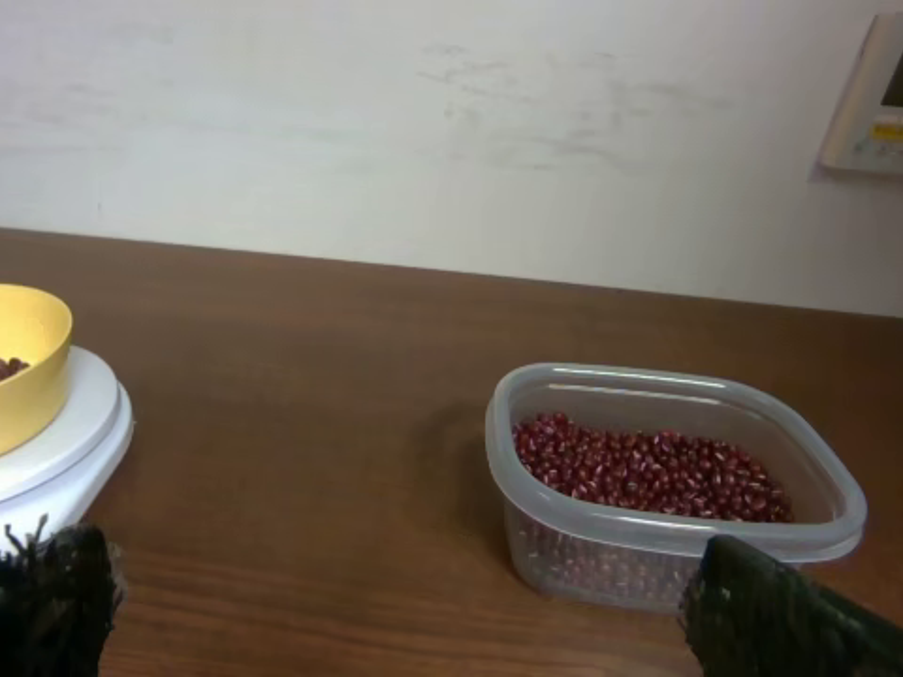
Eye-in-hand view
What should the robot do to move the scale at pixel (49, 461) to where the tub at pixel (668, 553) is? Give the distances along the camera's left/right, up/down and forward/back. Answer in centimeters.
right: 28 centimetres / down: 2 centimetres / back: 6 centimetres

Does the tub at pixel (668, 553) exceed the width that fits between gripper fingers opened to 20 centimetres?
nope

